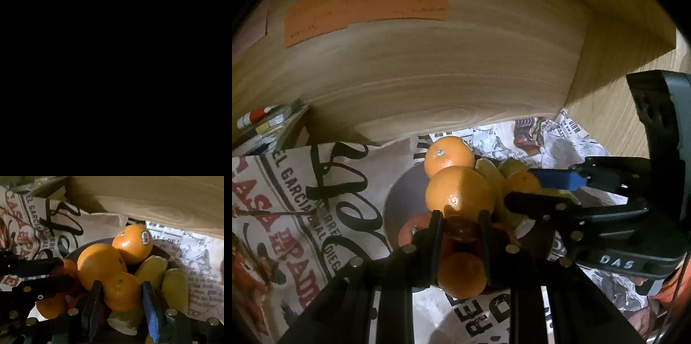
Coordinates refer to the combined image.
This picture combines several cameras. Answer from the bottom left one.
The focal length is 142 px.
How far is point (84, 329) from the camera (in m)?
0.07
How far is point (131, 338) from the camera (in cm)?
13.7
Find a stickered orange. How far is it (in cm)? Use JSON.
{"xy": [133, 243], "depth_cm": 18.6}
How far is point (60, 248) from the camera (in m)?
0.27
